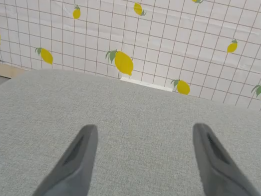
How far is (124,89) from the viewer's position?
1.490ft

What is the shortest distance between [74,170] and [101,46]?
951mm

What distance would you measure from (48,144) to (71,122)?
0.169 feet

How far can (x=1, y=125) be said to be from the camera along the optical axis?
0.320m

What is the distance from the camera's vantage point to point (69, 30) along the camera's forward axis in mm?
995

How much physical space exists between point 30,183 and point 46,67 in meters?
0.931

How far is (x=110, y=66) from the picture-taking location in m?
1.026

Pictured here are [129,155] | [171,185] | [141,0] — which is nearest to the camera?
[171,185]

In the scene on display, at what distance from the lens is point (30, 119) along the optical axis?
1.098 feet

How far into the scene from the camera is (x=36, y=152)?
0.913 feet

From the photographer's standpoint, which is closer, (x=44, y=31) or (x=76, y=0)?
(x=76, y=0)

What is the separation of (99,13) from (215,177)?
93.6cm

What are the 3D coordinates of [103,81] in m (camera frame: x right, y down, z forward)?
(-0.053, -0.033, 0.482)

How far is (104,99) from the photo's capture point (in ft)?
1.328

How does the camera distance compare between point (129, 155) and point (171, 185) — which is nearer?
point (171, 185)

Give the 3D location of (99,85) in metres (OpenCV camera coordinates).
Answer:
(-0.058, -0.023, 0.456)

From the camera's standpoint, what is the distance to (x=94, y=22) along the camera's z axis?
958 mm
